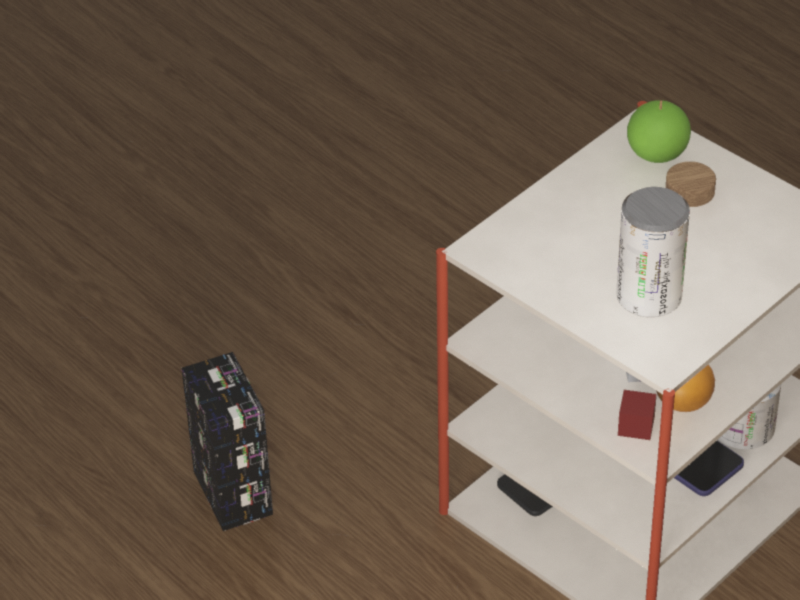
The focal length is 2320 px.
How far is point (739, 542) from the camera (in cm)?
261.8
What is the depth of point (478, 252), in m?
2.389
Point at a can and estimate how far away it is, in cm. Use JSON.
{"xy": [652, 251], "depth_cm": 224.9}
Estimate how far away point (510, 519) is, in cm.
264.9
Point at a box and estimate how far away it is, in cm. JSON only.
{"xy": [228, 440], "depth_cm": 255.8}
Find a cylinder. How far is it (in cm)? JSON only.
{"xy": [692, 182], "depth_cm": 243.1}
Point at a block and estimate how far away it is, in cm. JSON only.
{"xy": [637, 414], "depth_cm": 235.4}
